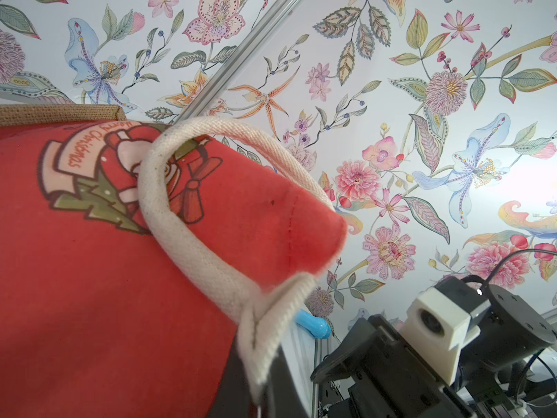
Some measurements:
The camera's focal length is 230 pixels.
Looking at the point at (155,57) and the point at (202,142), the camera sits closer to the point at (202,142).
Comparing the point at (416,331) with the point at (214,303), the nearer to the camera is the point at (214,303).
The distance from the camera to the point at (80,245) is 9.7 centimetres.
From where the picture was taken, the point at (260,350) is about 7.6 centimetres away.
